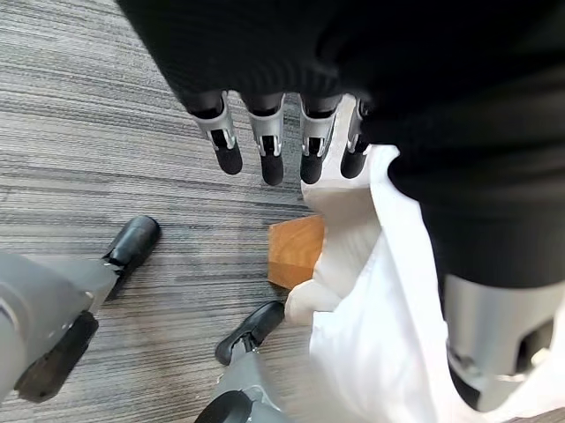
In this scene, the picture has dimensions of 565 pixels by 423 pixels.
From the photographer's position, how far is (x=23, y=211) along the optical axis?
1.628 ft

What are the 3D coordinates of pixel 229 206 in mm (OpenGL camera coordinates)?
(-130, 45, -603)

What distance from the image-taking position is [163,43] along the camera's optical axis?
0.203ft

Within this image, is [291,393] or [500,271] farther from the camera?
[291,393]

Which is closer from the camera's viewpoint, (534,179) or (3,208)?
(534,179)

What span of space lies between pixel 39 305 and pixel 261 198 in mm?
446

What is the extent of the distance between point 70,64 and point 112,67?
2.78 inches

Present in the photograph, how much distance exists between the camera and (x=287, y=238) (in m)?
0.52

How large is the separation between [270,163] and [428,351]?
5.94 inches

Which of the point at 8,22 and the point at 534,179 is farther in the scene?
the point at 8,22

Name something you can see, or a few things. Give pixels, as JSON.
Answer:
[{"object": "wooden bed leg", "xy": [296, 252]}]

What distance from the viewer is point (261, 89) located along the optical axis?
0.238ft

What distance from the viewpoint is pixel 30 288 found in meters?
0.21

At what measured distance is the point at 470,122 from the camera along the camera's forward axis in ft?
0.16

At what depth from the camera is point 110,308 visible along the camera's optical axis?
54.2cm

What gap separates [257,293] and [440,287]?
0.58 metres

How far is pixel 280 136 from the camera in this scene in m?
0.15

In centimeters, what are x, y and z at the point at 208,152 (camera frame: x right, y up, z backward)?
(-17.1, 16.0, -59.0)
